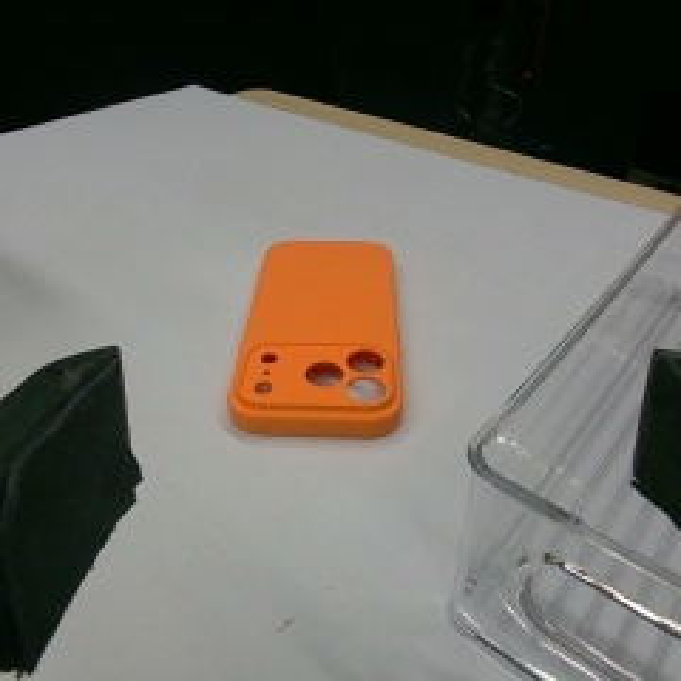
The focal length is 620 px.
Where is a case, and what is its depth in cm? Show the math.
Location: (319, 341)
Edge pixels: (242, 340), (398, 340)
Apparent span = 398 - 242 = 156 px
Actual span ≈ 7.3 cm
Depth = focal length * actual span / apparent span = 620 * 7.3 / 156 = 29.0 cm
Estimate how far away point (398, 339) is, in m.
0.293
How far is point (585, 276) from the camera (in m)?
0.359
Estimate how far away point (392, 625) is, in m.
0.193
